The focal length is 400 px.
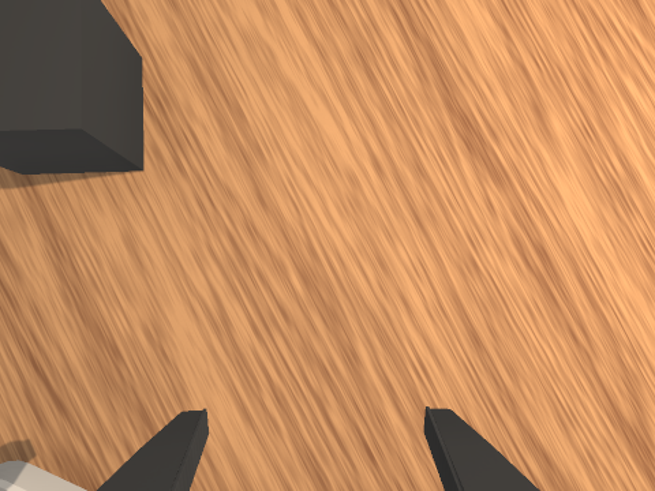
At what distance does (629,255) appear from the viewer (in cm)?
20.9

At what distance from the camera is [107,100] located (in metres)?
0.158

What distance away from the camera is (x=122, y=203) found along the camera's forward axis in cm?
19.2

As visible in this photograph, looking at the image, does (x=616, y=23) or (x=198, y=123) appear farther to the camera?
(x=616, y=23)

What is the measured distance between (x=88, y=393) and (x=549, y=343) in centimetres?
22.3

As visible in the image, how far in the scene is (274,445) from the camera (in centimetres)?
18.9

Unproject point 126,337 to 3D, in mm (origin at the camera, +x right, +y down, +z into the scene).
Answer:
(-95, 43, 188)

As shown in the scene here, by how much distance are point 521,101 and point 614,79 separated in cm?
5.3

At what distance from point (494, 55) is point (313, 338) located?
17.3cm

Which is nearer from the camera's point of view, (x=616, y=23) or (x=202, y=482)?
(x=202, y=482)

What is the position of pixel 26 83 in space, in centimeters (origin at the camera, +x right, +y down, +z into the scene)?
(-10.4, -5.6, 13.7)

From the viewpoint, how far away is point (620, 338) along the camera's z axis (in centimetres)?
20.5

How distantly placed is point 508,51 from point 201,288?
198 millimetres

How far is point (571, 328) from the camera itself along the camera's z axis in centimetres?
20.4

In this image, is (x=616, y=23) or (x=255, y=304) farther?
(x=616, y=23)

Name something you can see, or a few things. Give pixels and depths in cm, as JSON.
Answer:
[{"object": "cube", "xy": [26, 85], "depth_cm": 13.7}]

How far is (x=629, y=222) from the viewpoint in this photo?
210mm

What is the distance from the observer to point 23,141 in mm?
146
